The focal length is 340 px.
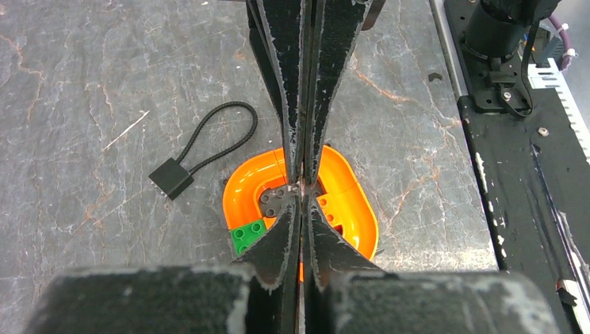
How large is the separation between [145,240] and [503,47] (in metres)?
0.444

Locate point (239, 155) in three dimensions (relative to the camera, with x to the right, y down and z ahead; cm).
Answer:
(-6.1, -1.3, 38.2)

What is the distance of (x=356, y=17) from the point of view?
0.361ft

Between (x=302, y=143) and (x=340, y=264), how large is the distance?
0.063m

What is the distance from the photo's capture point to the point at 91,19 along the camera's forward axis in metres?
0.507

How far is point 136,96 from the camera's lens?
1.417 ft

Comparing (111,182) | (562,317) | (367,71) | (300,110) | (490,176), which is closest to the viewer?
(300,110)

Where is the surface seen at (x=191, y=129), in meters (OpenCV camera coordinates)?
(-0.120, -0.043, 0.402)

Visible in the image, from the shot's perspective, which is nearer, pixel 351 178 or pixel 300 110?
pixel 300 110

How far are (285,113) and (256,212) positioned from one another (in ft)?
0.688

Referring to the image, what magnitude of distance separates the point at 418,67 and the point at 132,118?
13.99 inches

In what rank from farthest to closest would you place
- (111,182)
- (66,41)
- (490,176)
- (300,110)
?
(66,41)
(111,182)
(490,176)
(300,110)

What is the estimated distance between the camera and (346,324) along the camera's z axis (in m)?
0.031

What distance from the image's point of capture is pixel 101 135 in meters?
0.408

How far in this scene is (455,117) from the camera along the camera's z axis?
385 mm

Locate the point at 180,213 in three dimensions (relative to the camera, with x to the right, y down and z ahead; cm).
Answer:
(-11.6, 4.7, 35.5)

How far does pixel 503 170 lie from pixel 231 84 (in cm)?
32.5

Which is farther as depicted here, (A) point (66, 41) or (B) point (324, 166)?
(A) point (66, 41)

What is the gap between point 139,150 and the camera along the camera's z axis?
39.4 centimetres

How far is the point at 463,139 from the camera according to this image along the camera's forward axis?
0.371 metres

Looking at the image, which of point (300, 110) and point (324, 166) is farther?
point (324, 166)

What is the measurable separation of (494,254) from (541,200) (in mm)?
79

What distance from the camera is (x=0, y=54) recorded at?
484mm
